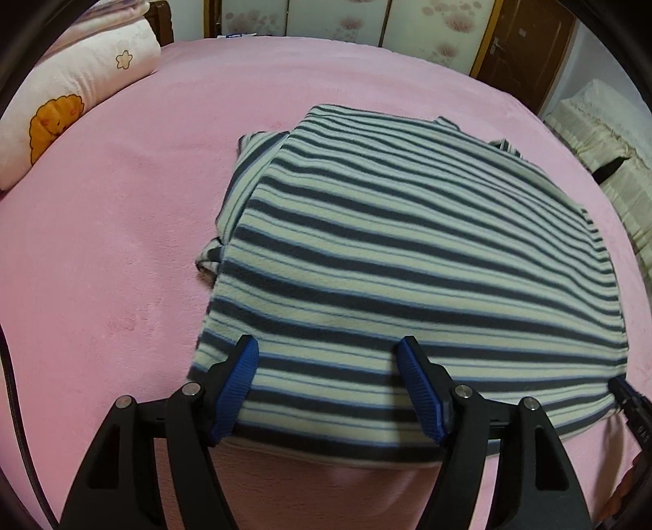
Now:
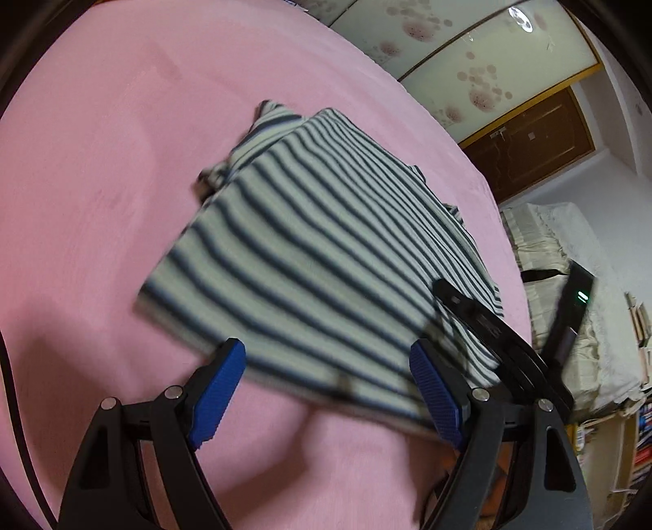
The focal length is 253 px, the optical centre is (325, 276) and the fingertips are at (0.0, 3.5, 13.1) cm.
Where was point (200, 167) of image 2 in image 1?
[197, 249]
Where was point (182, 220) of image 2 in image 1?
[200, 314]
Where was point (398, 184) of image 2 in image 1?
[429, 146]
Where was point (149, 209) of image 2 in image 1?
[165, 318]
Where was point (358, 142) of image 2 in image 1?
[362, 124]
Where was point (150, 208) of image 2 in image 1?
[166, 317]
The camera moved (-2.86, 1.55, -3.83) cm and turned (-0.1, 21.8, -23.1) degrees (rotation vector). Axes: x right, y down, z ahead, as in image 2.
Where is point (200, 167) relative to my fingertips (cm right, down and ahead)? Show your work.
In image 1: (197, 249)
Lens distortion: significant, but it mostly cancels in the depth
With the camera's turn undone = (197, 249) rotated by (0.1, -21.8, 23.1) degrees = (73, 152)
Disparity in x = 73 - 200 = -127 px
Pixels from centre = 73 - 325 = -252 px
Depth = (focal length * move right - pixels from centre * move ahead) / disparity = (253 * (-2.86) - (-252) * (-3.83)) / (-127) = (-723.58 - 965.16) / (-127) = -1688.74 / (-127) = 13.3 cm
Right of the camera: about -7.8 cm
Down from the camera: about -6.8 cm
From the fingertips = (right, down, depth) - fingertips = (-7.8, -6.8, 13.3) - (0.0, 3.5, 13.1) = (-7.8, -10.3, 0.2) cm
Would closing now pinch that exact spot? no
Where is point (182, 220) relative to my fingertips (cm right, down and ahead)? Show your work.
In image 1: (200, 314)
Lens distortion: significant, but it mostly cancels in the depth
With the camera's turn undone = (200, 314) rotated by (0.1, -21.8, 23.1) degrees = (38, 233)
Disparity in x = 38 - 182 = -144 px
Pixels from centre = 38 - 325 = -287 px
Depth = (focal length * move right - pixels from centre * move ahead) / disparity = (253 * (-2.86) - (-287) * (-3.83)) / (-144) = (-723.58 - 1099.21) / (-144) = -1822.79 / (-144) = 12.7 cm
Right of the camera: about -8.3 cm
Down from the camera: about -3.2 cm
From the fingertips = (right, down, depth) - fingertips = (-8.3, -3.2, 12.7) - (0.0, 3.5, 13.1) = (-8.3, -6.7, -0.4) cm
Would closing now pinch that exact spot? no
